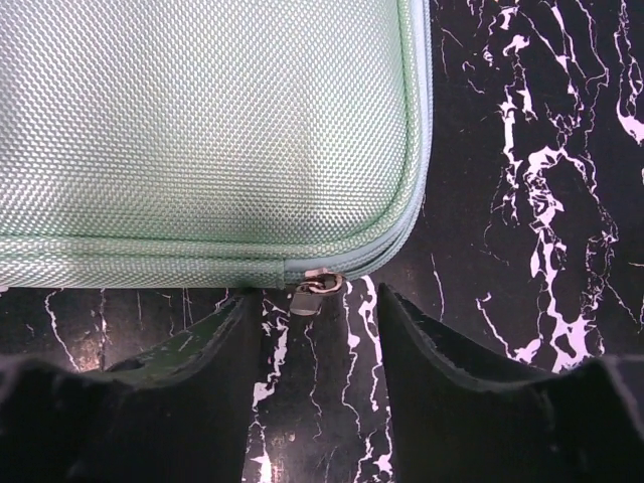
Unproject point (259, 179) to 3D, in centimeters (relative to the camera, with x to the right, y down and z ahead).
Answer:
(-2.0, -1.9, 11.5)

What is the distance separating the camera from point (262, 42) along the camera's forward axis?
0.116 metres

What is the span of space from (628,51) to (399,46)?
0.811ft

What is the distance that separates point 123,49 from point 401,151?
0.283 ft

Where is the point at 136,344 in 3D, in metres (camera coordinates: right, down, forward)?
(-0.094, 0.049, 0.194)

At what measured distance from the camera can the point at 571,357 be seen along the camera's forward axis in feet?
0.806

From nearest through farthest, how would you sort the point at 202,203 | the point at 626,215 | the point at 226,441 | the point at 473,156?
the point at 226,441, the point at 202,203, the point at 473,156, the point at 626,215

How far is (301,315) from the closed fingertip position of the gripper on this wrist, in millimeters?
67

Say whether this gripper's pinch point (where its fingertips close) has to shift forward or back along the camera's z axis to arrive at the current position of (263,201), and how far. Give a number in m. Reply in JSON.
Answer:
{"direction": "back", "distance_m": 0.033}

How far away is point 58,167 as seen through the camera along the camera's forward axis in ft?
0.341

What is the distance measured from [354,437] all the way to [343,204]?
148 mm

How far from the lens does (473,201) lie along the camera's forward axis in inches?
9.43

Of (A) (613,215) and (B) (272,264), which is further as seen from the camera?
(A) (613,215)

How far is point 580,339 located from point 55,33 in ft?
0.977

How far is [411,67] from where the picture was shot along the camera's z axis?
0.429ft

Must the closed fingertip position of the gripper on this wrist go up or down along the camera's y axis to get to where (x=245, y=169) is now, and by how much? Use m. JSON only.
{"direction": "up", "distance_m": 0.041}

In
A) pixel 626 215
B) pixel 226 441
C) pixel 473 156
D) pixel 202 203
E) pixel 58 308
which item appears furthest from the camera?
pixel 626 215

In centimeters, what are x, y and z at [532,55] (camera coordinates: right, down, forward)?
(13.7, -12.5, 25.7)

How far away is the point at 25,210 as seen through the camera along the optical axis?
104mm

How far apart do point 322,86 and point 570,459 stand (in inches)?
4.35

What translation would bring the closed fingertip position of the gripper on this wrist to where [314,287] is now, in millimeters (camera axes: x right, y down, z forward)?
(-2, -6, -23)

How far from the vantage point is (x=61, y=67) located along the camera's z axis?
0.103 metres

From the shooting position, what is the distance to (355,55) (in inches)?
4.91

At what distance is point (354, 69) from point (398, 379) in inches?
3.71

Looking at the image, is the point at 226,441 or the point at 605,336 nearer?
the point at 226,441

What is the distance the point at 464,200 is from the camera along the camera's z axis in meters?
0.238

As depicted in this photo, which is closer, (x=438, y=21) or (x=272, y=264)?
(x=272, y=264)
